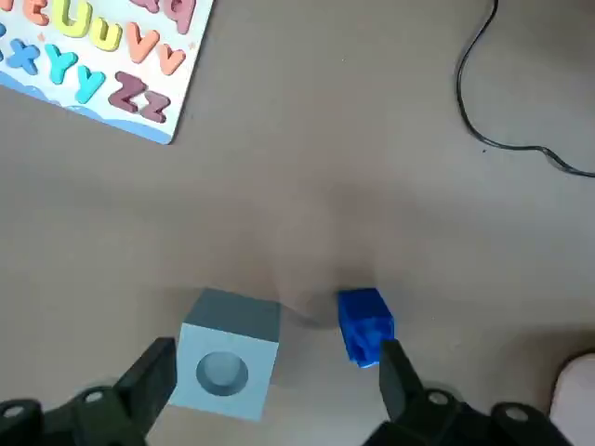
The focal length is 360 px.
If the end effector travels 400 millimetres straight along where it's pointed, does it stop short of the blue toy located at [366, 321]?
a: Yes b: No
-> b
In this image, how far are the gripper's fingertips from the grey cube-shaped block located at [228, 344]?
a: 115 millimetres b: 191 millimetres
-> b
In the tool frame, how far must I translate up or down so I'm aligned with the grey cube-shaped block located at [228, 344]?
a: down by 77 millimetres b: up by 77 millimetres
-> a
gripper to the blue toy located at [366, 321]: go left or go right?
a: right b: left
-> a
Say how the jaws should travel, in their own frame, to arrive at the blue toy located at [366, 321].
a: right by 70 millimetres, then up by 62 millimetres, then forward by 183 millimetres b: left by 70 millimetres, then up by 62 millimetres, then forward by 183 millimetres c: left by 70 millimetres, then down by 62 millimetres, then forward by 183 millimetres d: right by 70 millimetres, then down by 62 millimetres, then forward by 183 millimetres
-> d
